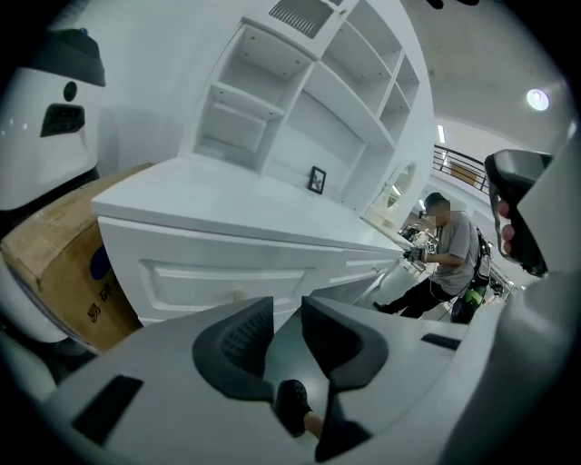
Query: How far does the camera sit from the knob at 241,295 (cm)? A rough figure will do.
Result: 22 cm
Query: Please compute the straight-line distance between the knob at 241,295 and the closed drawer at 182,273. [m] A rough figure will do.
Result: 0.10 m
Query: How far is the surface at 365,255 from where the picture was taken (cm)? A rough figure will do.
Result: 37 cm
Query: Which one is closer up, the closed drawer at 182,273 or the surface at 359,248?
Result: the closed drawer at 182,273
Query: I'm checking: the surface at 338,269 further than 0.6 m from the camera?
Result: no
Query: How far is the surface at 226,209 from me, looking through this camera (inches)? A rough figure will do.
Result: 7 in
